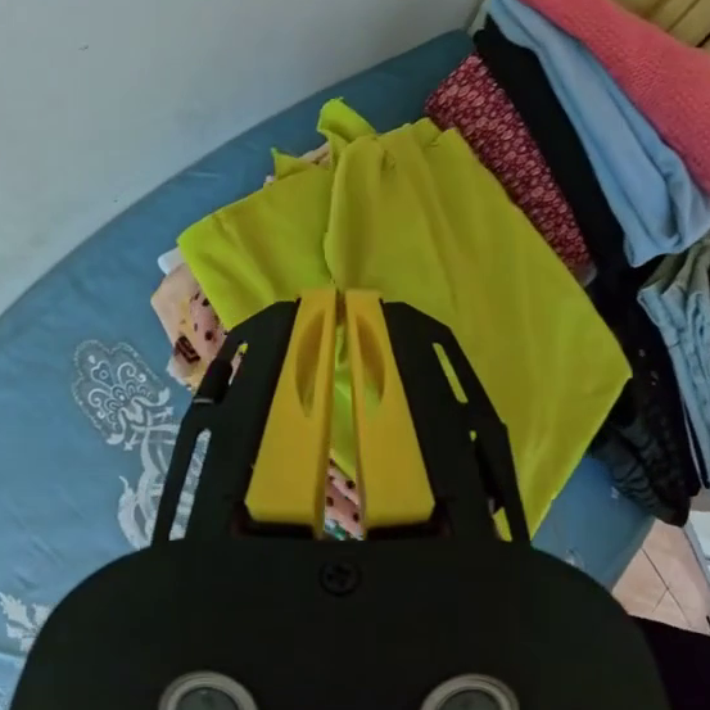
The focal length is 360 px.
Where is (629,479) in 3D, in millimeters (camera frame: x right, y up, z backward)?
(444, -217, -475)

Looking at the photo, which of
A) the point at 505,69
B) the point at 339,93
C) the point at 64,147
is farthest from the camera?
the point at 339,93

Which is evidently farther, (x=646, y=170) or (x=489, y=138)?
(x=489, y=138)

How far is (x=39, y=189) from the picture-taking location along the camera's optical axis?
27.1cm

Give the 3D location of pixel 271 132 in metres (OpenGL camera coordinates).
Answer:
(-0.126, 0.331, -0.466)

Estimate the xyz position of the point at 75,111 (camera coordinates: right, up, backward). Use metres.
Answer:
(-0.277, 0.229, -0.234)

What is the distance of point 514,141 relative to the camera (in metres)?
0.392

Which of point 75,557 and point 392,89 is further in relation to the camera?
point 392,89

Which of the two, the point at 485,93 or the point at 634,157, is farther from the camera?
the point at 485,93

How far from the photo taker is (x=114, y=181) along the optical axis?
0.356 meters

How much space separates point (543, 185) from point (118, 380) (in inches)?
23.45

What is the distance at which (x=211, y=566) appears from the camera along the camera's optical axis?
0.052 m

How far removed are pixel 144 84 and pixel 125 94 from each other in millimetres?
24

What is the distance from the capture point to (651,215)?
30.9 cm

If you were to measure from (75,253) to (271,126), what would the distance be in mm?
344

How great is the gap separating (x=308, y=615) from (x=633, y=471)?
62.5cm

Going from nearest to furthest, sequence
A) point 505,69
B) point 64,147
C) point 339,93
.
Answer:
point 64,147
point 505,69
point 339,93

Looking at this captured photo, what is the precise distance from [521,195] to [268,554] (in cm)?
49.5

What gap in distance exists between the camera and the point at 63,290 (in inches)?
15.04

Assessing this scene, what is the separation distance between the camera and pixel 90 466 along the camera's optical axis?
36.8 centimetres

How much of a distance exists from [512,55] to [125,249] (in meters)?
0.565

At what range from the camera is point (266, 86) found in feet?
1.313

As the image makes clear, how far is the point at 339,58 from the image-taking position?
434 mm
